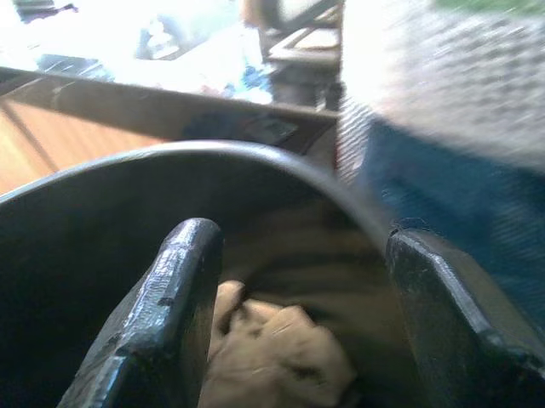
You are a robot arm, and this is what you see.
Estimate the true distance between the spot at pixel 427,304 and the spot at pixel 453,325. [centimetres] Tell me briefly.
It's about 1.0 centimeters.
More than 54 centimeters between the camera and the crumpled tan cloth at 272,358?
No.
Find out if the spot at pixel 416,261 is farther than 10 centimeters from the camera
No.
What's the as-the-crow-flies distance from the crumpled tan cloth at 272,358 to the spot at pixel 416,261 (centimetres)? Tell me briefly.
20.0 centimeters
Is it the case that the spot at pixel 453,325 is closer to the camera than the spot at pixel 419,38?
Yes.
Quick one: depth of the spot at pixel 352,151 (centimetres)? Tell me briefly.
Its depth is about 30.3 centimeters.
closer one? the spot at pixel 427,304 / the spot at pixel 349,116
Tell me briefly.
It's the spot at pixel 427,304.
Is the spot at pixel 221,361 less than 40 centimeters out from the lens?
Yes.
